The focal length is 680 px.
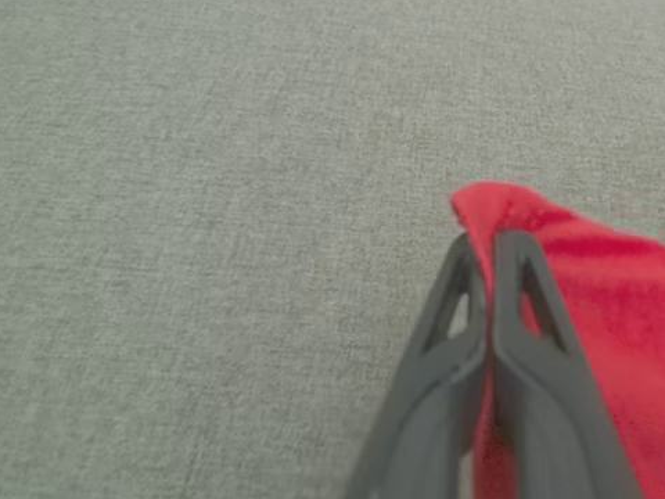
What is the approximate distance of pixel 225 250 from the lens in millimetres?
184

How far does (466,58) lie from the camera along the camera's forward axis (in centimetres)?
22.7

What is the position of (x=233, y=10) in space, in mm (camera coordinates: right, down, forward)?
(-36, -88, 254)

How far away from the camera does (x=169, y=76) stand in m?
0.228

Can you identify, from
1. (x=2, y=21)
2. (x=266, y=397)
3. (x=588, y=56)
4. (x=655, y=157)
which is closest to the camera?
(x=266, y=397)

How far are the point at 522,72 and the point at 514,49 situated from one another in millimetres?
15

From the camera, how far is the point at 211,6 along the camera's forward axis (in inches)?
10.05

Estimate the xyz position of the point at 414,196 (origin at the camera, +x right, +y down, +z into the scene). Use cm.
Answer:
(2.3, -1.5, 19.0)

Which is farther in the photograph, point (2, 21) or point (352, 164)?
point (2, 21)

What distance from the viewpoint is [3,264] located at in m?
0.188

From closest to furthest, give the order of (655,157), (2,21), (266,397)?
1. (266,397)
2. (655,157)
3. (2,21)

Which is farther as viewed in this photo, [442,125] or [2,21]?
[2,21]

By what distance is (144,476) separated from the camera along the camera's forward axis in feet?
0.502

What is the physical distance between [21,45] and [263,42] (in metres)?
0.080

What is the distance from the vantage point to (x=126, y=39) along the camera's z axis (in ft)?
0.800

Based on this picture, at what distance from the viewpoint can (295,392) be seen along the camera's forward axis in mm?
159

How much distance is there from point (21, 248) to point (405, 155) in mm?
103

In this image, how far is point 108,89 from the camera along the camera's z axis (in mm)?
226

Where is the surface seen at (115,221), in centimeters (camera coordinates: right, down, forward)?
(-5.6, -0.8, 19.3)

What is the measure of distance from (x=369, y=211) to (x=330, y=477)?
0.071 meters

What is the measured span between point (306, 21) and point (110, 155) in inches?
3.39
